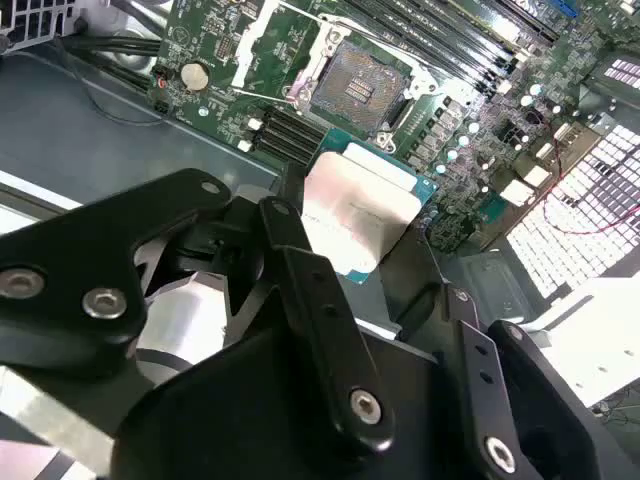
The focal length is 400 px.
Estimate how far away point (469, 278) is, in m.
0.312
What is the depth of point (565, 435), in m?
0.086
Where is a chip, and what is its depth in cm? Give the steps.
Pixel: (358, 89)
Opposite edges: (326, 71), (392, 105)
Size in pixels = √((392 - 326)² + (105 - 71)²) = 74 px
Physical size ≈ 5.7 cm
Distance from the camera = focal length · physical size / size in pixels = 400 · 5.7 / 74 = 30.8 cm
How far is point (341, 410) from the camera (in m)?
0.060
